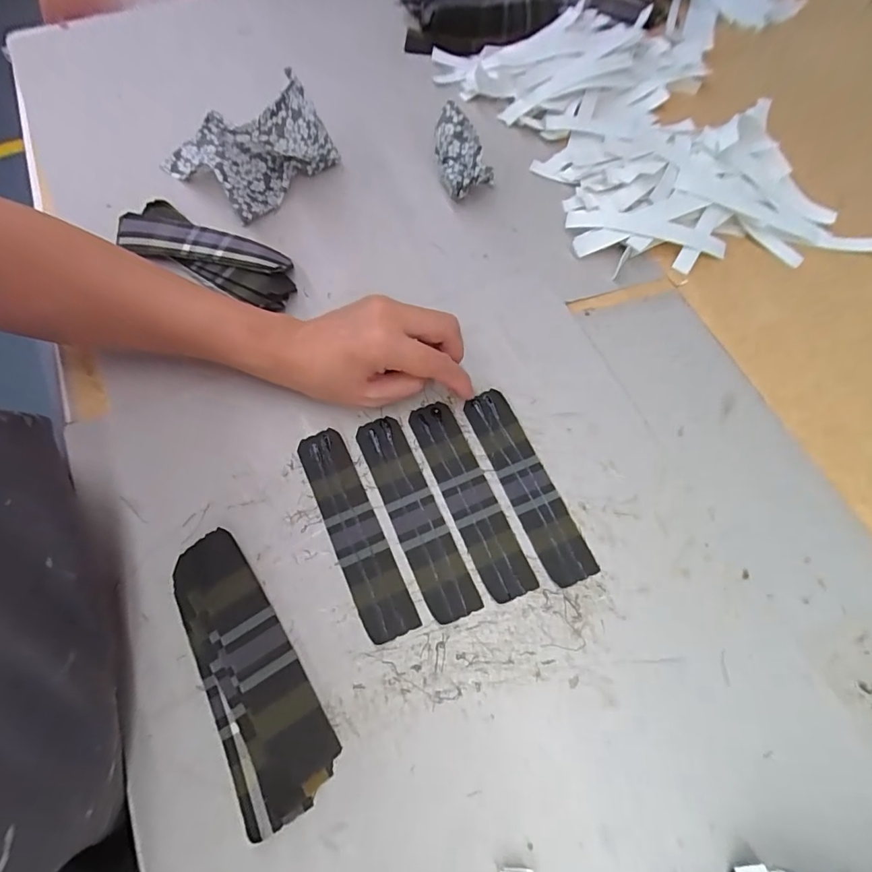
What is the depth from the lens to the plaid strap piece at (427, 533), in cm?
31.0
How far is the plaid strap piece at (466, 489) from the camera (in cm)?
31.8
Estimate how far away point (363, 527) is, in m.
0.303
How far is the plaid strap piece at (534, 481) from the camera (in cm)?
32.1
